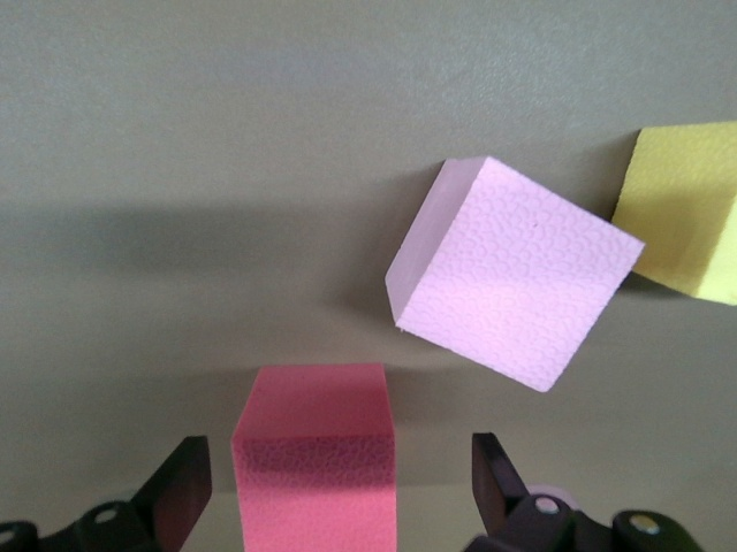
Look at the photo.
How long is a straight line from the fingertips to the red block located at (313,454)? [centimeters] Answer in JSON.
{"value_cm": 1.1}
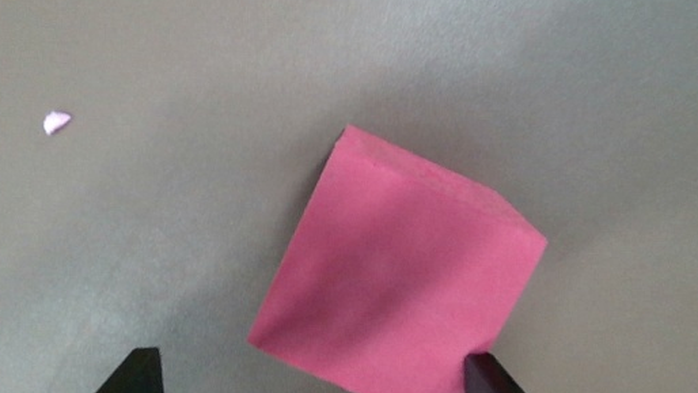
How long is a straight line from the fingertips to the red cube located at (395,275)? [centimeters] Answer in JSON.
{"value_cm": 4.7}
